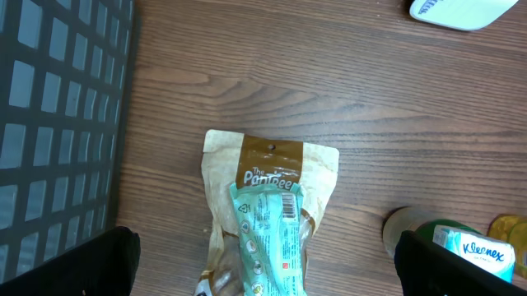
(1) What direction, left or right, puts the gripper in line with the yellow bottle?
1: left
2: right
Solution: 2
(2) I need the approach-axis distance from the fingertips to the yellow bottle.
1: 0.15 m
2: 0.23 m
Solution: 1
